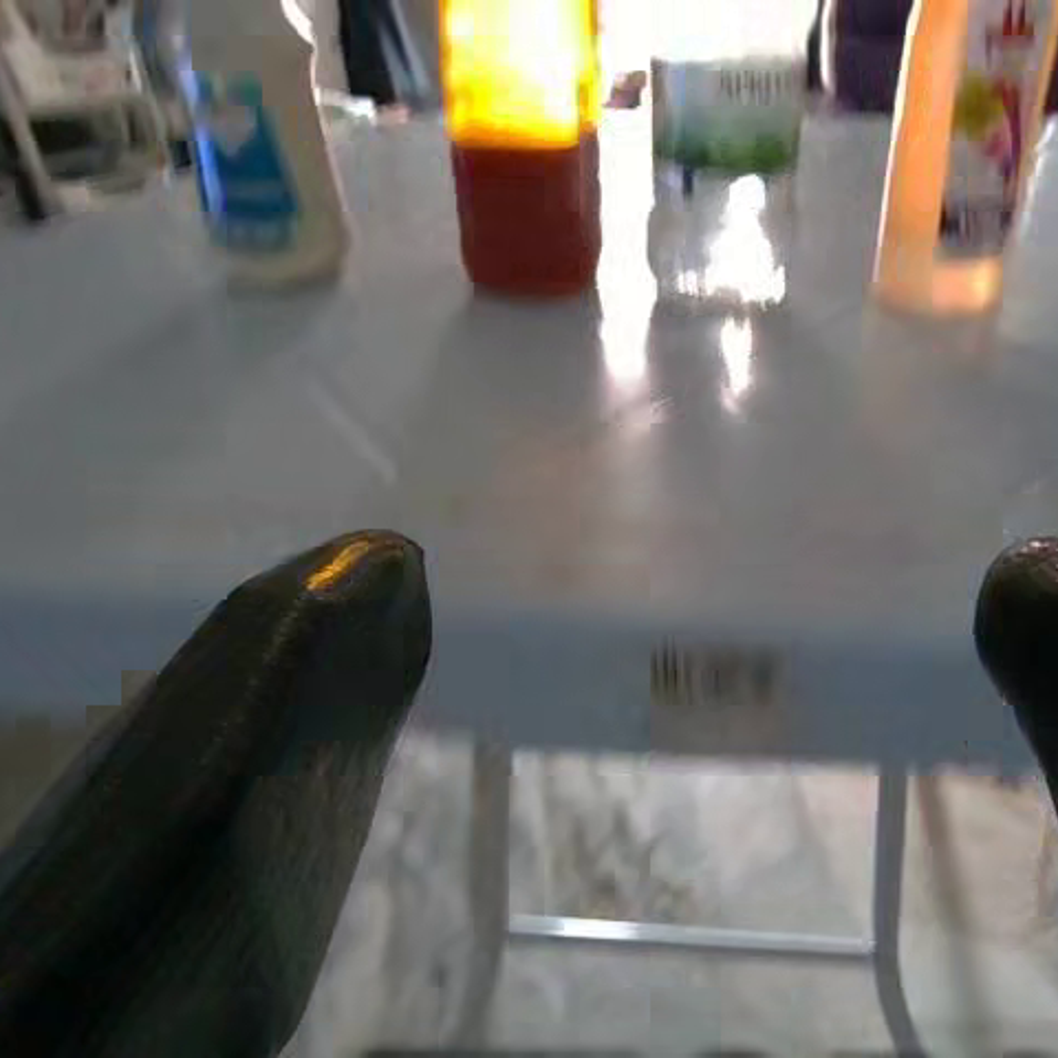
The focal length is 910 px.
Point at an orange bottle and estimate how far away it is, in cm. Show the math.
Location: (514, 56)
Endpoints: (454, 148), (597, 146)
Size in the image = sqrt((597 - 454)**2 + (148 - 146)**2) = 143 px
True size ~ 5.8 cm
Distance from the camera = focal length * true size / size in the image = 910 * 5.8 / 143 = 36.9 cm
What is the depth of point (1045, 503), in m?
0.25
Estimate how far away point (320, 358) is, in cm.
33.1
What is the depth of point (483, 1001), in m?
0.86
